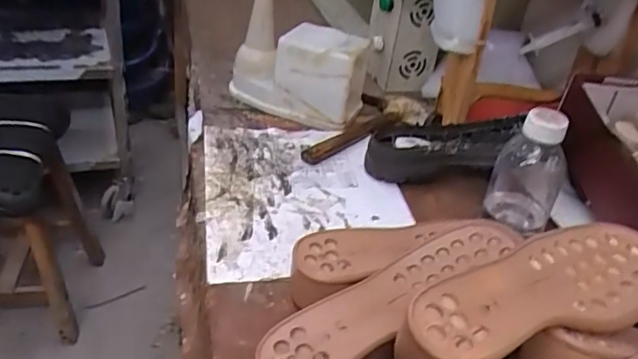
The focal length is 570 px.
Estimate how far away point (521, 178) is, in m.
0.595
